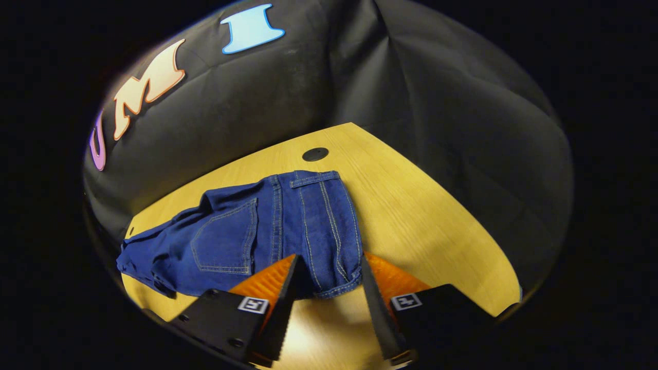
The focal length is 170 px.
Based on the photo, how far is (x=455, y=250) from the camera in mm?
128

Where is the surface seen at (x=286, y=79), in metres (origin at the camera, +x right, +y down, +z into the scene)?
(-0.128, -0.378, 0.387)

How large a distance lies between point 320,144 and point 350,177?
0.169 m

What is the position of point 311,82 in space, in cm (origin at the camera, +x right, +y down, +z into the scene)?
(-5.3, -38.1, 41.9)

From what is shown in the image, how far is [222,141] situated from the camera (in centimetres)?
41.4

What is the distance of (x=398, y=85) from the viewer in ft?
1.592

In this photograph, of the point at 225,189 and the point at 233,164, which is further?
the point at 233,164

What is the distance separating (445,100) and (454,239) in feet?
1.889

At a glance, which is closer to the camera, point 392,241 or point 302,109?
point 392,241

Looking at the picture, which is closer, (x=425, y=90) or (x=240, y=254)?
(x=240, y=254)

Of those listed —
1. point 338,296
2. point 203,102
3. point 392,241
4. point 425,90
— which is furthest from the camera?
point 425,90

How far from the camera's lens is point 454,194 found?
0.576m

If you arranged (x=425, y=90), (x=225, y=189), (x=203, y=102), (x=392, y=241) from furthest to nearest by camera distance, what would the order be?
(x=425, y=90), (x=203, y=102), (x=225, y=189), (x=392, y=241)

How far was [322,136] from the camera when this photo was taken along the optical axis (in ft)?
1.392

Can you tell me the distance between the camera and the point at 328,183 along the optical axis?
0.741 ft

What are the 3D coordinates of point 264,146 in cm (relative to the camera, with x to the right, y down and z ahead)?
(-19.9, -15.3, 47.5)

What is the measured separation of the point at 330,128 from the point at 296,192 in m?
0.324

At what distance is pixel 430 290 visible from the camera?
2.40 inches

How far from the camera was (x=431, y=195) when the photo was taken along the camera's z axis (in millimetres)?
197

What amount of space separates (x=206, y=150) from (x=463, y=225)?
638 mm

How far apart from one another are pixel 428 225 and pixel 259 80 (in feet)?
1.837

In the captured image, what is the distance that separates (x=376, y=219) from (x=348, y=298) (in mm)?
107

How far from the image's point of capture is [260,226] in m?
0.196
